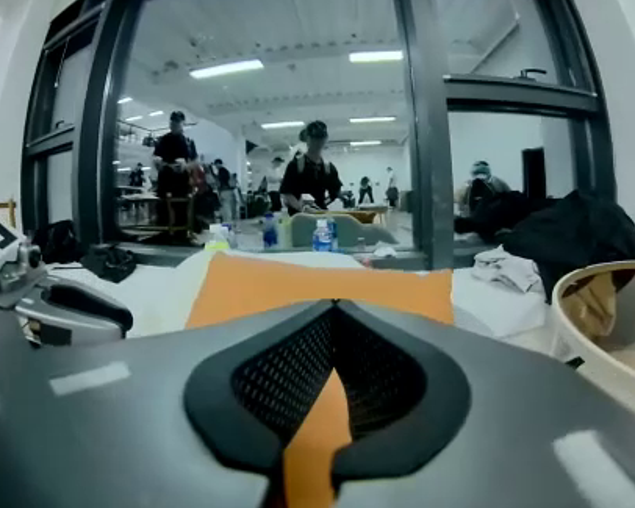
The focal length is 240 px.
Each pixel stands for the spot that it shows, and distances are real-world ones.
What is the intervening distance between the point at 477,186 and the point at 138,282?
238.4 centimetres

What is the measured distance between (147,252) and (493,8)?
4.029 metres

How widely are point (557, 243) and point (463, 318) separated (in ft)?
1.492

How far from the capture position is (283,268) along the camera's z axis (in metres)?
0.363

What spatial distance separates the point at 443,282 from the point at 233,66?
3.696m

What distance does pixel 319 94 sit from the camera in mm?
4381

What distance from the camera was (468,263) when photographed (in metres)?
0.770

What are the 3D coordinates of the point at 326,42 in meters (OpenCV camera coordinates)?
(0.064, -2.944, 2.485)

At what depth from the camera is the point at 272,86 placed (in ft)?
12.909

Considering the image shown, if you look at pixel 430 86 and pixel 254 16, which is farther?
pixel 254 16

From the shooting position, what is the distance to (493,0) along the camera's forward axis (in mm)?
1238

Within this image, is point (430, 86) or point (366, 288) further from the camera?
point (430, 86)

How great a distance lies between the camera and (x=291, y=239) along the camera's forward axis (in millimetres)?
1242

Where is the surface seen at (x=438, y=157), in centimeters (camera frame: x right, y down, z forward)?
(38.7, -29.5, 64.5)

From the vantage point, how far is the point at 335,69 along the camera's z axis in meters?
3.284

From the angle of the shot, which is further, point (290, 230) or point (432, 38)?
point (290, 230)

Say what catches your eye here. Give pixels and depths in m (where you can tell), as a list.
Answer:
- pillow [312,286]: 0.338 m
- glass wall [312,166]

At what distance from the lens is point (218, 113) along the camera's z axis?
4.720 m
